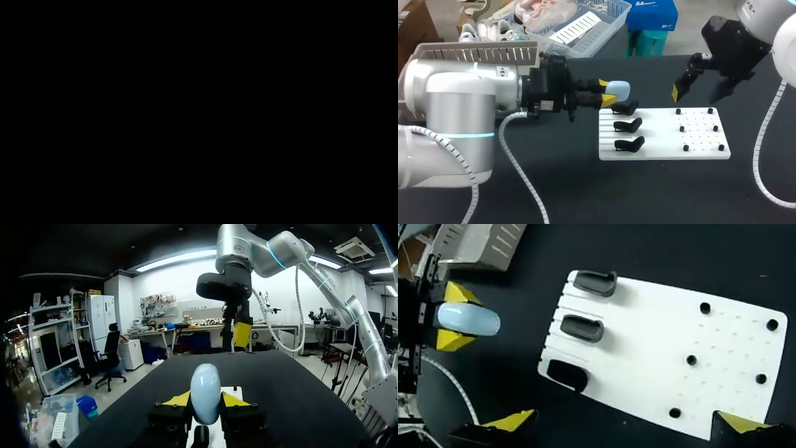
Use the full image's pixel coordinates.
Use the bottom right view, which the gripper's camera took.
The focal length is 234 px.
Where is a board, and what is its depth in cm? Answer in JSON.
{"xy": [733, 366], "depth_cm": 23.3}
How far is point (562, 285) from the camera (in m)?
0.347
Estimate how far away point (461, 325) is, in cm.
14.5
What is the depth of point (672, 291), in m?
0.276
